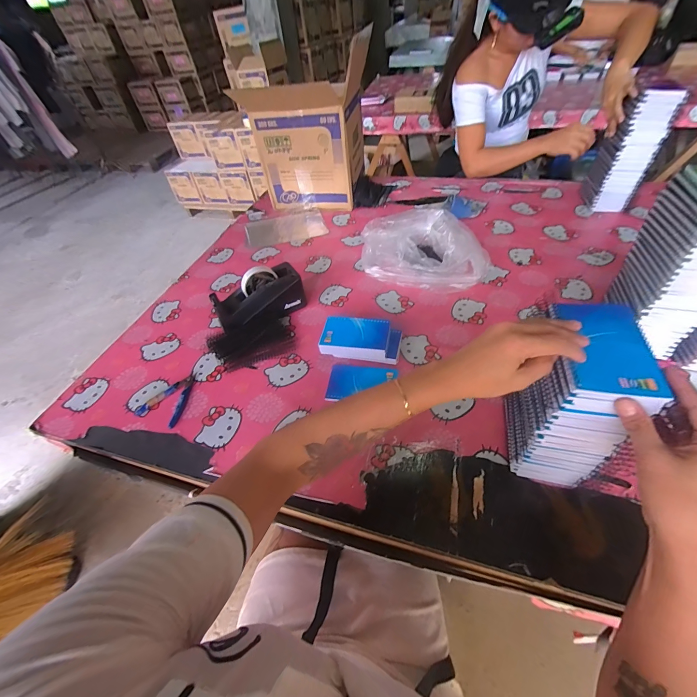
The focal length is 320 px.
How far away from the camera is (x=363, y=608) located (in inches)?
21.00

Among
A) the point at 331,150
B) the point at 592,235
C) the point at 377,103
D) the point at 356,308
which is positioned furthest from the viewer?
the point at 377,103

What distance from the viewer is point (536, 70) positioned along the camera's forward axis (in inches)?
41.64

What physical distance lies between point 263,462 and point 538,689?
1.213 metres

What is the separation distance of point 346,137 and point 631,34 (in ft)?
2.720

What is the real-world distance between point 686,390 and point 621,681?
0.871 ft

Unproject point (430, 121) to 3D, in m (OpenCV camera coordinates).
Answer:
(0.497, -1.377, 1.942)

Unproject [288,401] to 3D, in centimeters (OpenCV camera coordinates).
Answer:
(-11.5, 10.2, 61.2)

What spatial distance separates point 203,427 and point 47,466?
168.7 centimetres

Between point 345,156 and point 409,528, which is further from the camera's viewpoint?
point 345,156

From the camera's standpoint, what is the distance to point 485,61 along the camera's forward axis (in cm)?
101.8

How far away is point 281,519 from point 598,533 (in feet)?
1.429

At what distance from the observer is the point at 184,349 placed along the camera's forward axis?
739mm

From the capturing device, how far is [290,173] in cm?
108.6

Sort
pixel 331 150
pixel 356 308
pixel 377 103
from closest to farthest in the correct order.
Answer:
1. pixel 356 308
2. pixel 331 150
3. pixel 377 103

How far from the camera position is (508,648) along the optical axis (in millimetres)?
998

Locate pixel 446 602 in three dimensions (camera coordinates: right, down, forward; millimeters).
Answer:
(339, 881, 1110)

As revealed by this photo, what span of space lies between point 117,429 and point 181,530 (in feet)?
1.485

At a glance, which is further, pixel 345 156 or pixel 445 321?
pixel 345 156

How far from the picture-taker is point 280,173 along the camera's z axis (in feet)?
3.595

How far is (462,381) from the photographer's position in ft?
1.149

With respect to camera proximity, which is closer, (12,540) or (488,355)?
(488,355)

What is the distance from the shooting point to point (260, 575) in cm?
59.1
